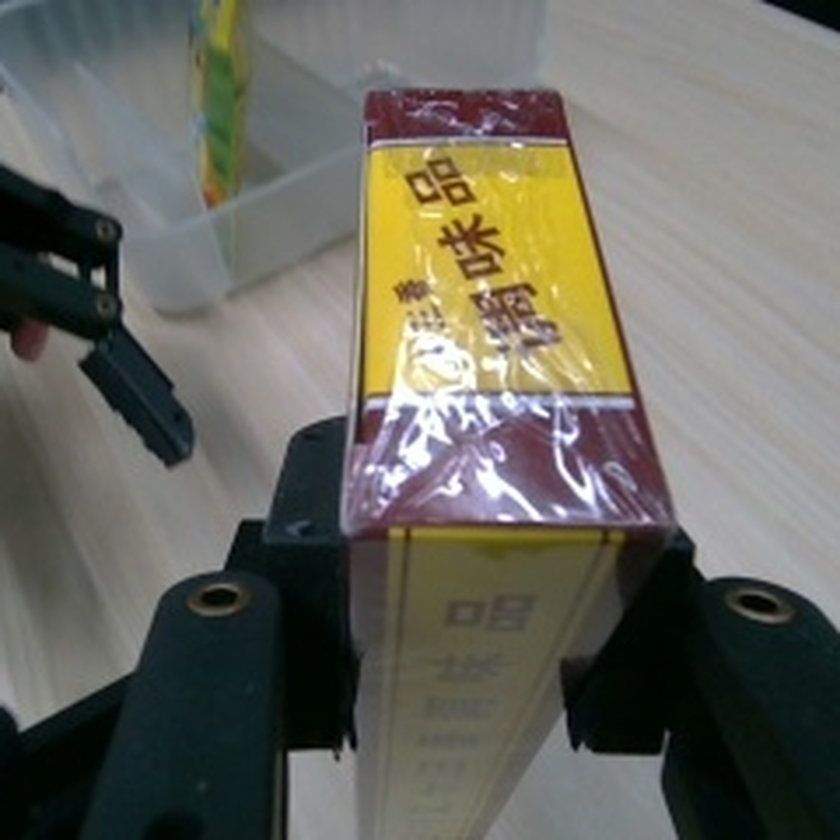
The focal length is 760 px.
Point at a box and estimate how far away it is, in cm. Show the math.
Position in the image: (509, 519)
Edges: (348, 468), (652, 450)
Size in pixels = sqrt((652 - 348)^2 + (468 - 450)^2) = 305 px
True size ≈ 2.4 cm
Distance from the camera = focal length * true size / size in pixels = 760 * 2.4 / 305 = 6.0 cm
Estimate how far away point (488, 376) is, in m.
0.064
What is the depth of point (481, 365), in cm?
6.5
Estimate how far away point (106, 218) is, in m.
0.213
